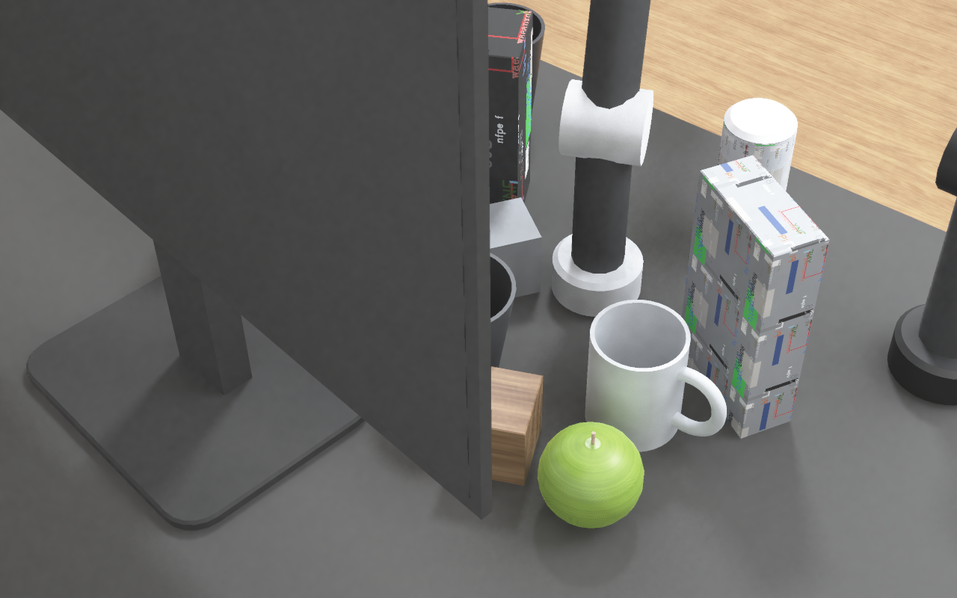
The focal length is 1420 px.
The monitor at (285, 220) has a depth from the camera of 76.3 centimetres.
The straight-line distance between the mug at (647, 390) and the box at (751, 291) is 9.5 centimetres.
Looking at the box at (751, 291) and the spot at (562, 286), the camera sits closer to the box at (751, 291).
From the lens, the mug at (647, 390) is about 93.8 centimetres away.
